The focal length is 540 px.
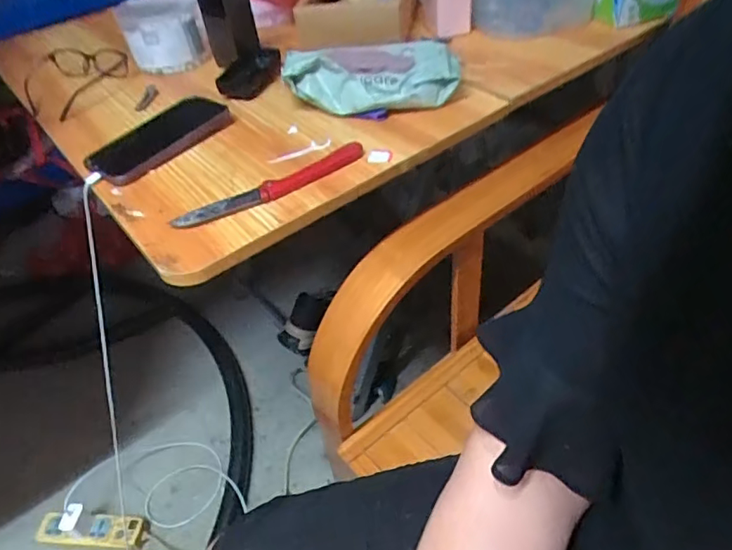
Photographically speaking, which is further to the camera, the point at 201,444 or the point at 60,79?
the point at 201,444

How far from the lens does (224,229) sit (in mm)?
505

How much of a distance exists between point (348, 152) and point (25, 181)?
1.442 m

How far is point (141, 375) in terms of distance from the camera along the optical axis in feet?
4.265

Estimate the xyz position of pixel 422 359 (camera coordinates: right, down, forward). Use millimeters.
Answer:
(121, 180, 1163)

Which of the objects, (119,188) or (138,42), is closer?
(119,188)

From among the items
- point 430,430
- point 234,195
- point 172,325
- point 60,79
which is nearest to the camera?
point 234,195

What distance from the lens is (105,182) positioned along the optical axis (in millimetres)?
572

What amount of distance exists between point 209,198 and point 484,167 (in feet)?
2.732

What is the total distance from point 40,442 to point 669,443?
129.0 centimetres

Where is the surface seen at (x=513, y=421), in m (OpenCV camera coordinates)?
(0.092, 0.091, 0.336)

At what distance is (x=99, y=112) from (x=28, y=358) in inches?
37.68

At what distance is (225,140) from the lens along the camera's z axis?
614 millimetres

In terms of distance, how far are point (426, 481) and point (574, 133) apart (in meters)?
0.488

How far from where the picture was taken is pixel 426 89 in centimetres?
60.9

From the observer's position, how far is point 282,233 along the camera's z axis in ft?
1.632

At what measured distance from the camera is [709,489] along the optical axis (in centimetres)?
24.3

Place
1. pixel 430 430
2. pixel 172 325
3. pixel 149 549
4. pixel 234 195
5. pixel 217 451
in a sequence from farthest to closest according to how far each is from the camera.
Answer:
pixel 172 325 → pixel 217 451 → pixel 149 549 → pixel 430 430 → pixel 234 195

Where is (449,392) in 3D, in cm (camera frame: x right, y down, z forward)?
(10.8, 15.2, 70.2)

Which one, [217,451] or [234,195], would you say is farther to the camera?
[217,451]

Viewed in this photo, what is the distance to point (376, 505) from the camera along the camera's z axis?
50.5 cm

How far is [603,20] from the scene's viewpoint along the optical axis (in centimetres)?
75.8

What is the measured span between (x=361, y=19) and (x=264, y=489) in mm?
817
